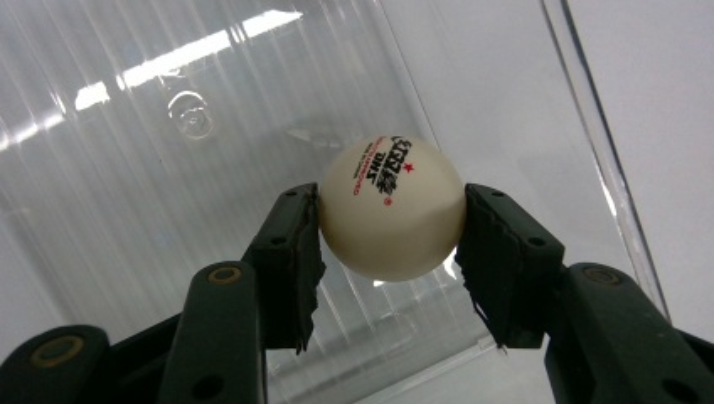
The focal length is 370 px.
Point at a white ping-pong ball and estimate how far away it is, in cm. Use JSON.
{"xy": [391, 207], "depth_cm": 8.9}
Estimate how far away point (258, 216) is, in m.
0.13
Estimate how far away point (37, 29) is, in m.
0.12
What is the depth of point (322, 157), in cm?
13.3
